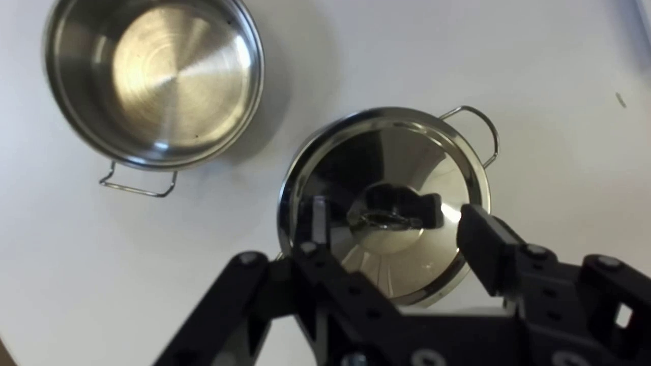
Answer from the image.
The 3D distance between the spot at (490, 87) and the spot at (258, 183) comes to 15.8 centimeters.
For the spot at (482, 206) versus the spot at (490, 87), closer to the camera is the spot at (482, 206).
As far as I can tell, the spot at (29, 84) is 20.7 centimeters from the camera.
The distance of the spot at (33, 89) from the spot at (198, 231) is about 11.9 centimeters.
From the lens, the spot at (258, 183) is about 23.0 centimeters away.
Going straight from the spot at (482, 206) to the spot at (40, 342) covers 27.2 centimeters.
